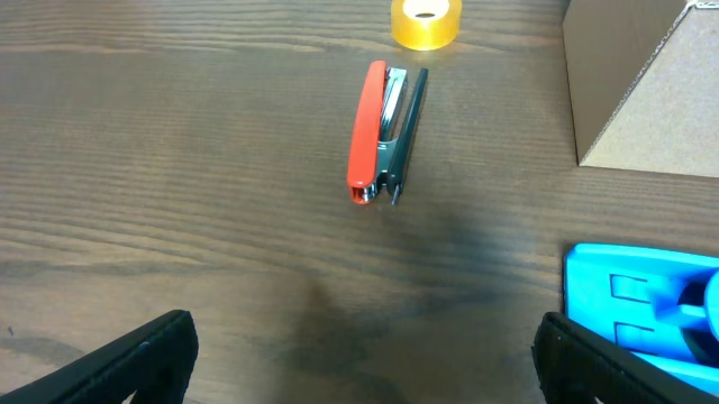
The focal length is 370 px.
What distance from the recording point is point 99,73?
0.991 ft

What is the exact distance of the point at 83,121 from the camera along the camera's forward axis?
275 mm

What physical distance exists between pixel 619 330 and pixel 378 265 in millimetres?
111

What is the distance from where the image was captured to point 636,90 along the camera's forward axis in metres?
0.156

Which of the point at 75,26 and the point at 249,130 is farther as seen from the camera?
the point at 75,26

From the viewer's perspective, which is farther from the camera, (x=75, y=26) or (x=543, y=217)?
(x=75, y=26)

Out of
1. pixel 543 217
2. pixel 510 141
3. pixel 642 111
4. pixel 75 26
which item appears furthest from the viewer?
pixel 75 26

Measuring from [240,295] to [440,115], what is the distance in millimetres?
165

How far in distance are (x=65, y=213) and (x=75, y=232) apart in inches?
0.76

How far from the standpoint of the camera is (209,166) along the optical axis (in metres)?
0.239

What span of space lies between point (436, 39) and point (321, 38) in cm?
9.2

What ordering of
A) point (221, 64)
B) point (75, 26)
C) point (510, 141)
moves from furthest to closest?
point (75, 26)
point (221, 64)
point (510, 141)

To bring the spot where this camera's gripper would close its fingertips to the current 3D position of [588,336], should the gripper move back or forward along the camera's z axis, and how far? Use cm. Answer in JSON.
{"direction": "back", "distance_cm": 1.7}

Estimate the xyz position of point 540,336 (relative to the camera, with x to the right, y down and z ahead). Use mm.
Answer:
(46, 35, 94)

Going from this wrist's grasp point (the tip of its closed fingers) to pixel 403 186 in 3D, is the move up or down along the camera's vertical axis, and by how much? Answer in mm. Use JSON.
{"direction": "up", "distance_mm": 43}

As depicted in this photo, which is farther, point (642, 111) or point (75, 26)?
point (75, 26)

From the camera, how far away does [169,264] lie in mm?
207

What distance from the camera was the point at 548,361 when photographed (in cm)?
9.0

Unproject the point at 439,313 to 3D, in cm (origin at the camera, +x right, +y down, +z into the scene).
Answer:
(3.8, 5.4, 17.8)

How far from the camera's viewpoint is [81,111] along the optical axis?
0.921 feet

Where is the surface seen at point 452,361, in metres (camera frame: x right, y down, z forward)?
(0.041, 0.073, 0.167)

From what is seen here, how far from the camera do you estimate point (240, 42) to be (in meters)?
0.303

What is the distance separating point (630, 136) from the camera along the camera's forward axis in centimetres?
18.0

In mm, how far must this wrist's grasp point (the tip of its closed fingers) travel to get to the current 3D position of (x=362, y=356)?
86

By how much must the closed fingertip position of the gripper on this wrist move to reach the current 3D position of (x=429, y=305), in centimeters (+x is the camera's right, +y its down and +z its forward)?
(3.4, 1.7, 8.5)

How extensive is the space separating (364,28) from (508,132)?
5.83 inches

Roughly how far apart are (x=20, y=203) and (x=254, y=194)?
0.532 ft
